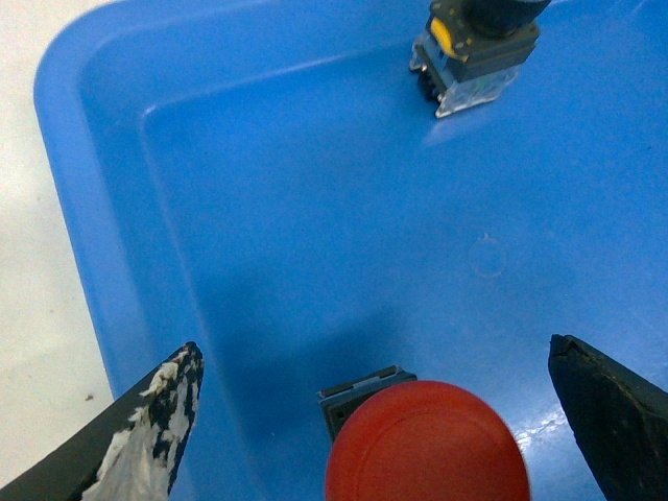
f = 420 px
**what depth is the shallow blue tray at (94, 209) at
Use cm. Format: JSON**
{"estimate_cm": 12.0}

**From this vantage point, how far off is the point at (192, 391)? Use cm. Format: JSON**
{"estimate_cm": 9.4}

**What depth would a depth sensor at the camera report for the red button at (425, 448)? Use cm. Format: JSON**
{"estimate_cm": 7.4}

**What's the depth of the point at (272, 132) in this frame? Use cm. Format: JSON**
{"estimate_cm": 16.4}

